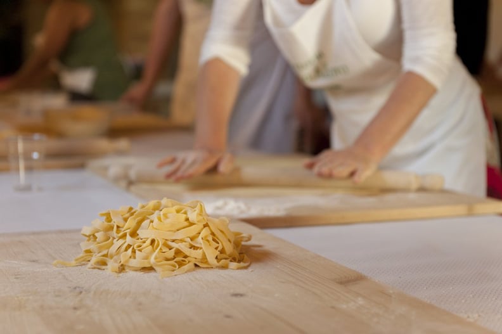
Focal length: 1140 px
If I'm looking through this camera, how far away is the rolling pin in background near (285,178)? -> 8.7 feet.
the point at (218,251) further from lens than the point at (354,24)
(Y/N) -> N.
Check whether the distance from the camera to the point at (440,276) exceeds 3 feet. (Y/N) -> Y.
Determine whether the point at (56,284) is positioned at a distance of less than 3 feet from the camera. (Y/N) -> N.
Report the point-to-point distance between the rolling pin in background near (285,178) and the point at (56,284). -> 2.9 feet.
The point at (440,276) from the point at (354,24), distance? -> 3.2 feet.
